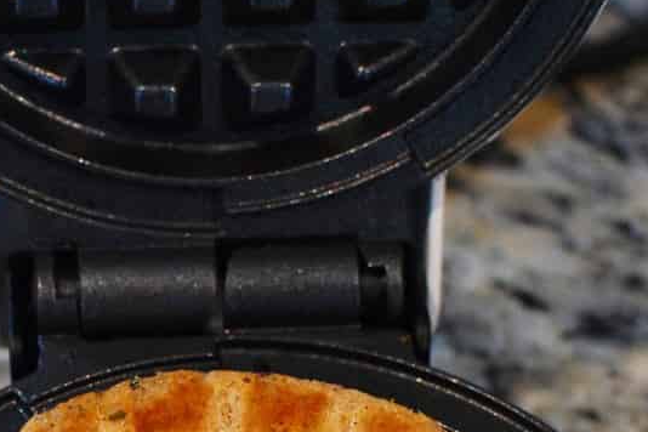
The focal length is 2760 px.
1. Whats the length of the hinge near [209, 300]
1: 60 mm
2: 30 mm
1: 60 mm
